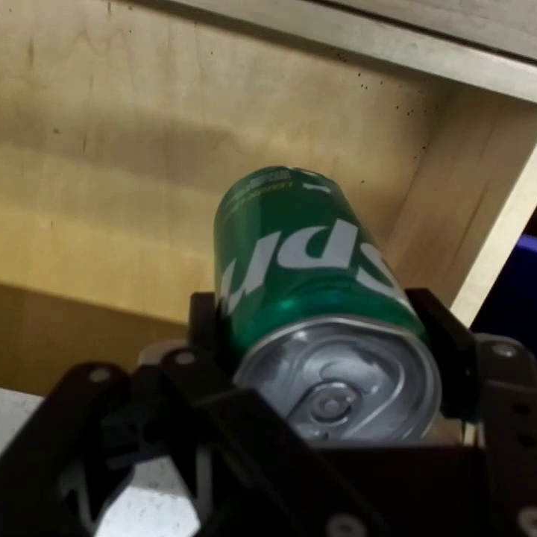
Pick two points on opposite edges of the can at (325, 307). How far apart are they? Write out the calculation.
Physical size ≈ 4.6 cm
Endpoints: (225, 340), (397, 285)
Size in the image = √((397 - 225)² + (340 - 285)²) = 181 px
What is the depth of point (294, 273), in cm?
13.8
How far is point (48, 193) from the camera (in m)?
0.311
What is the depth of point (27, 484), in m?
0.087
